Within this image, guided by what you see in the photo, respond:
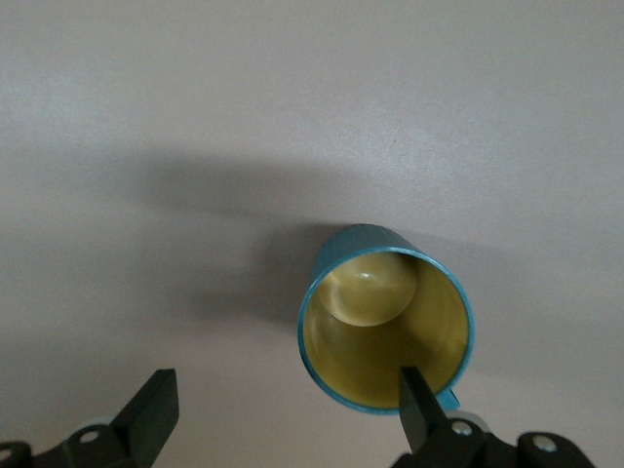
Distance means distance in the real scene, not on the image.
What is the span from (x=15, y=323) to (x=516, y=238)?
1.233ft

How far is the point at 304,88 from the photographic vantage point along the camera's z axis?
250 mm

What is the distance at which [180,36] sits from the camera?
246 mm

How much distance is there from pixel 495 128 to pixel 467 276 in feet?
0.339

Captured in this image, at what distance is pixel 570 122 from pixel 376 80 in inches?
5.20

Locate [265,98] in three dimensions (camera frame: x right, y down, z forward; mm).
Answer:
(-33, -91, 252)

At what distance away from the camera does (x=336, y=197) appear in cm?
26.2

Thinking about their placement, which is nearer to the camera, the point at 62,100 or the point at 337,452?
the point at 62,100

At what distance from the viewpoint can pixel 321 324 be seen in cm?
25.1

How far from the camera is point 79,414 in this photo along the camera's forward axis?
29.7 cm

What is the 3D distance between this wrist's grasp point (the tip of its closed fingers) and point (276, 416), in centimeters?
15.3

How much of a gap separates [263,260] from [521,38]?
0.738ft

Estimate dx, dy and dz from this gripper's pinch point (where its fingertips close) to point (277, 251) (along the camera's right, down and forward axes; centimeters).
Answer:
(-1.6, -4.9, 10.6)

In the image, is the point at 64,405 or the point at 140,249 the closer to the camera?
the point at 140,249

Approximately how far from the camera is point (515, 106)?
0.248 meters

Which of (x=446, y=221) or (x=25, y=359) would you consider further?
(x=25, y=359)

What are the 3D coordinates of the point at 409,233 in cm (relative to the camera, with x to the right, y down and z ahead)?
(6.6, -0.1, 26.5)

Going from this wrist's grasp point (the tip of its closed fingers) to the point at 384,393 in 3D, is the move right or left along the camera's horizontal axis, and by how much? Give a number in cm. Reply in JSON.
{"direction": "right", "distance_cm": 4.7}

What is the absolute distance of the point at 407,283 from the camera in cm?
26.8

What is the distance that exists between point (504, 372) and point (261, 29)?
0.298 meters

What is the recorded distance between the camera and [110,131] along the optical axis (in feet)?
0.847

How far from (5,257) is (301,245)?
22.0 centimetres

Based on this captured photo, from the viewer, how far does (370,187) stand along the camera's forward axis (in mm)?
260

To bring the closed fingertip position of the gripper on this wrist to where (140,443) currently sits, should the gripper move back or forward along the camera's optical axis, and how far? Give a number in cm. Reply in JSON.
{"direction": "back", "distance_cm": 4.6}

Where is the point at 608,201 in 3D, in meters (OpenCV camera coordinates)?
(0.202, -0.024, 0.256)
